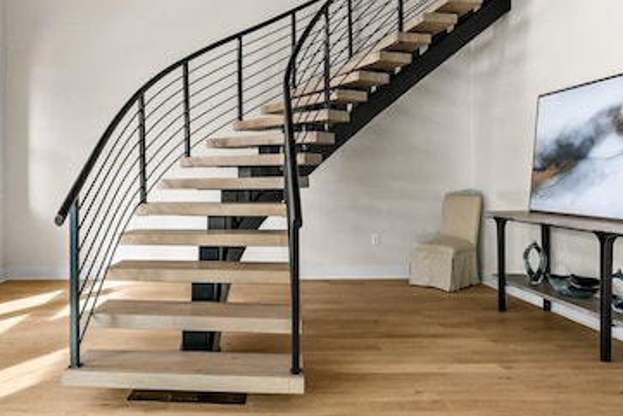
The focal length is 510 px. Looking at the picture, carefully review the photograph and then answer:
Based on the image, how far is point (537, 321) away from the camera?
4.46m

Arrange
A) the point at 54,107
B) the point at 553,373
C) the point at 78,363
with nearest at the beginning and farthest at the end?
1. the point at 78,363
2. the point at 553,373
3. the point at 54,107

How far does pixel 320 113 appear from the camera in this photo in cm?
447

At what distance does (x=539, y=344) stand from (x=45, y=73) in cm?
549

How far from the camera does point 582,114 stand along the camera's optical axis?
422 cm

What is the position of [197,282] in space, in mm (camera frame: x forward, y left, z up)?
(3050, 698, -446)

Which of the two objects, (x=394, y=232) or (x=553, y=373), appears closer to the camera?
(x=553, y=373)

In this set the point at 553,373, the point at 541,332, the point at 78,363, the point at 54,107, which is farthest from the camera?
the point at 54,107

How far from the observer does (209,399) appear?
8.90 ft

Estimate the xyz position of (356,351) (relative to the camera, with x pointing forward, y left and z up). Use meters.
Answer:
(3.58, -0.28, -0.96)

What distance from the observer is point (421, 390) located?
9.75 feet

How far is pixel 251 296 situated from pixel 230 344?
149 centimetres

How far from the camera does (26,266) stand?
5.51 metres

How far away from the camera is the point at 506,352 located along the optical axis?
368 centimetres

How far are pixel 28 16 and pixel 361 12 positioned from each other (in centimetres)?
382

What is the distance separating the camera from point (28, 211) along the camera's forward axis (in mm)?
5493

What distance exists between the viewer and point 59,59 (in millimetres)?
5496

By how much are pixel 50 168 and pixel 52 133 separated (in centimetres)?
40

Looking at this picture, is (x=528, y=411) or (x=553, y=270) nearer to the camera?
(x=528, y=411)

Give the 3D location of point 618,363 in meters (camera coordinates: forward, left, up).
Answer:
(3.56, -1.90, -0.97)

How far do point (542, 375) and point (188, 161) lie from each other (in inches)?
111

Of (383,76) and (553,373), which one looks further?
(383,76)

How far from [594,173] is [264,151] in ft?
8.16
